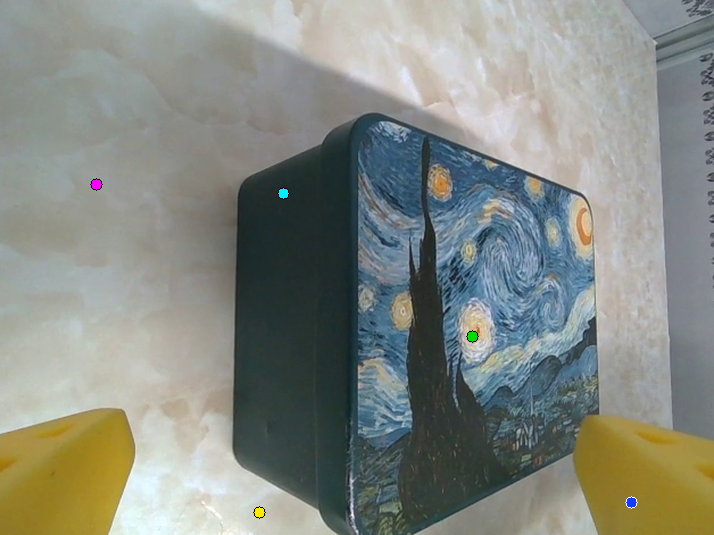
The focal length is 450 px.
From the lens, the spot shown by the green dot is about sixteen centimetres away.
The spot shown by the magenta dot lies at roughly fifteen centimetres from the camera.
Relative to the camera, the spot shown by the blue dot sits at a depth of eight centimetres.
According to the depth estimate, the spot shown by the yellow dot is eighteen centimetres from the camera.
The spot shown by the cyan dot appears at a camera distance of sixteen centimetres.
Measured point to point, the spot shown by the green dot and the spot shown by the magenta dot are fourteen centimetres apart.
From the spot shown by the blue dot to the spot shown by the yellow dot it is fifteen centimetres.
